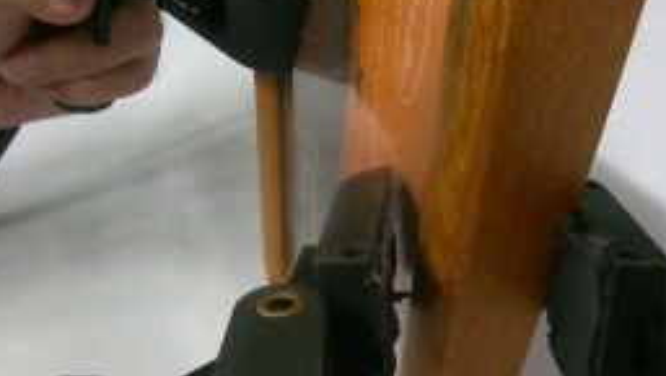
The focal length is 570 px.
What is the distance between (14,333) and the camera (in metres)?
0.274

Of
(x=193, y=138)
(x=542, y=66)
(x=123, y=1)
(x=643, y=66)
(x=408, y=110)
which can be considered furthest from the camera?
(x=193, y=138)

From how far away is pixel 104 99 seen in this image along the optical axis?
0.236m

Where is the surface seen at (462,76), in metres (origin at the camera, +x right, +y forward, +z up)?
(0.015, 0.065, 0.013)

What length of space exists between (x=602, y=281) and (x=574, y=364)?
0.050 feet

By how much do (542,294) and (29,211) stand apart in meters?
0.332

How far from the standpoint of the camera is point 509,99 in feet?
0.203

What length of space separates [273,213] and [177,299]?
87 millimetres

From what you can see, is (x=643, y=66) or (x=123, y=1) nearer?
(x=123, y=1)

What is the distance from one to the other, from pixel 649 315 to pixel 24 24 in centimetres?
21.2

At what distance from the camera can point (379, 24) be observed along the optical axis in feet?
0.289

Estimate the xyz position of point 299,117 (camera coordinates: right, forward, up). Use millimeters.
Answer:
(-8, 149, 18)

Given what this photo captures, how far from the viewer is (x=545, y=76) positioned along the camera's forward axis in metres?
0.062

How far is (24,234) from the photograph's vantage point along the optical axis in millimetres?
329

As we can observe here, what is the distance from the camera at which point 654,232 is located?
0.636 feet

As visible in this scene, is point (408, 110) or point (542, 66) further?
point (408, 110)

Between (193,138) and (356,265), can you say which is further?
(193,138)

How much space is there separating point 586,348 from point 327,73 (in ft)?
0.249

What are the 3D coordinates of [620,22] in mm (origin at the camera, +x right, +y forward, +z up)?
(33, 61, 19)

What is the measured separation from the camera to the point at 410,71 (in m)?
0.080

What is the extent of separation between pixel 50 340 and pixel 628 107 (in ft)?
0.911

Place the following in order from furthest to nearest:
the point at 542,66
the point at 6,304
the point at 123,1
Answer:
1. the point at 6,304
2. the point at 123,1
3. the point at 542,66

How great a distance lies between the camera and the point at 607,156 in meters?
0.227
